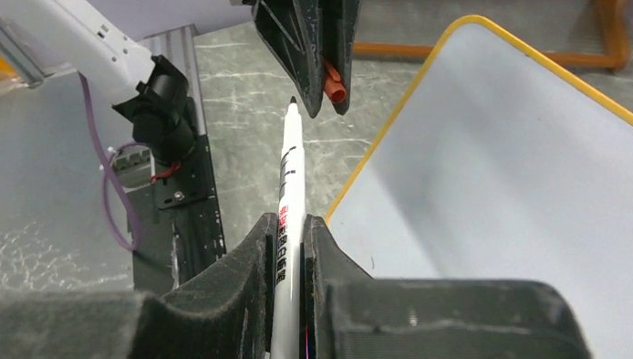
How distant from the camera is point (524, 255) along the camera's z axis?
0.306 meters

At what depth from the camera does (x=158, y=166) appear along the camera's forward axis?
0.570 meters

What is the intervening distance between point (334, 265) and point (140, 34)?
0.797 meters

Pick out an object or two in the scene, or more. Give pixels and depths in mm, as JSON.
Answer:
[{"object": "cap", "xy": [334, 86], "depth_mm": 239}, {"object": "white marker", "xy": [289, 175], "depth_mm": 154}]

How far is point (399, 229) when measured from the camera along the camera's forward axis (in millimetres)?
376

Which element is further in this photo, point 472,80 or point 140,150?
point 140,150

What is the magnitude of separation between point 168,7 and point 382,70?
1.358 ft

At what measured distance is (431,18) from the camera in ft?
2.277

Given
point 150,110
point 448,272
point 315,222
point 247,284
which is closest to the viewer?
point 247,284

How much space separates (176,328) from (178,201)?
0.521 metres

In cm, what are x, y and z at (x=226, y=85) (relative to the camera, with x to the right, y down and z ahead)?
(-15.2, -15.9, 66.3)

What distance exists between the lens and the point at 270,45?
0.852 feet

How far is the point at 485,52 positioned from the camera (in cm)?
31.3

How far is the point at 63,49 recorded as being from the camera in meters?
0.403

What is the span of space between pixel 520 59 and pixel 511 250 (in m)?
0.146

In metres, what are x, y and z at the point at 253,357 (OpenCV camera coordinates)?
(-0.013, 0.037, 0.082)

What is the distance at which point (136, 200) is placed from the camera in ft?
1.816

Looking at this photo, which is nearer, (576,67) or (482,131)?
(482,131)
